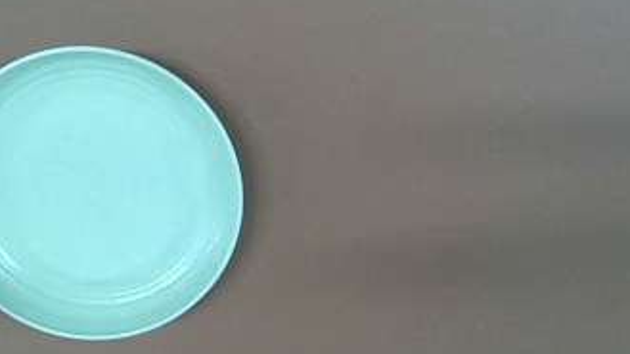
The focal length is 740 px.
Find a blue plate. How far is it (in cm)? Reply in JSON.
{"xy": [92, 182], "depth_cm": 50.0}
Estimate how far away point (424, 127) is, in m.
0.500
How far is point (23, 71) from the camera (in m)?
0.466
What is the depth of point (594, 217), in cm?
52.0
